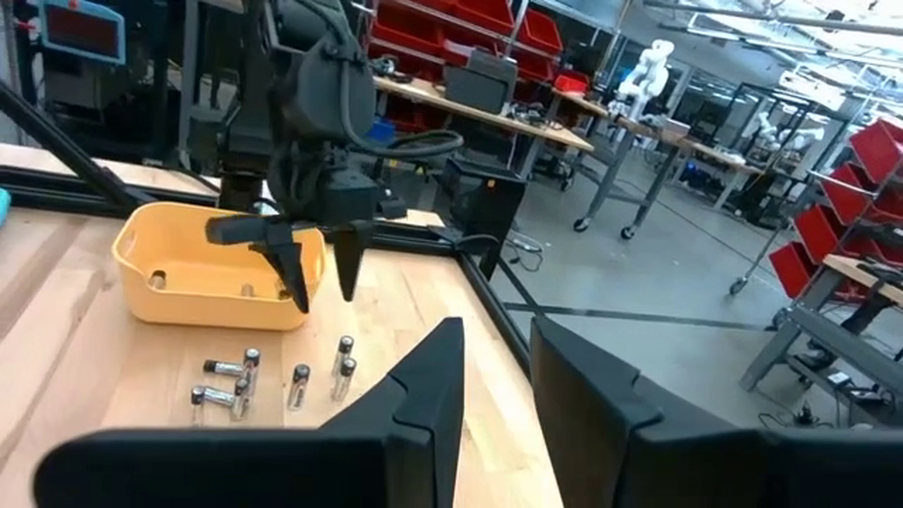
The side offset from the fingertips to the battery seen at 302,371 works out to 0.148 m left.
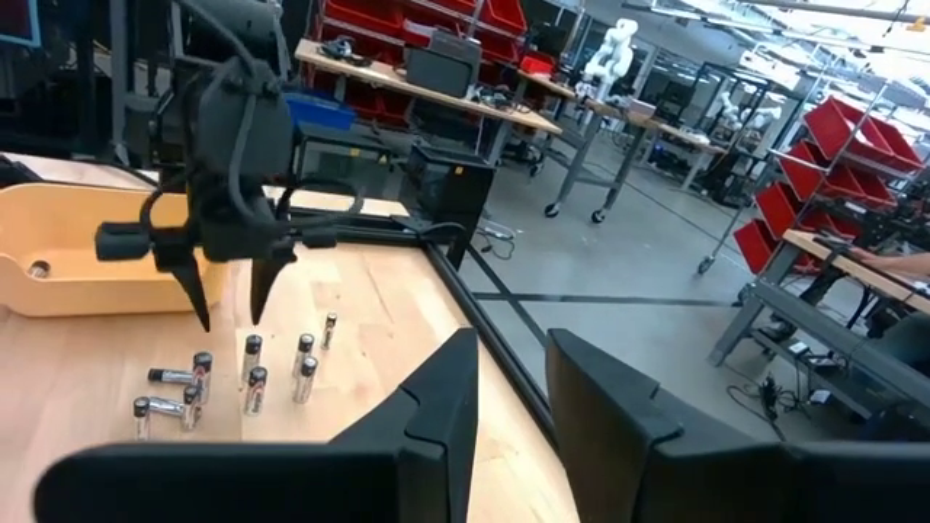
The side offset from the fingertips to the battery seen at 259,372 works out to 0.188 m left.
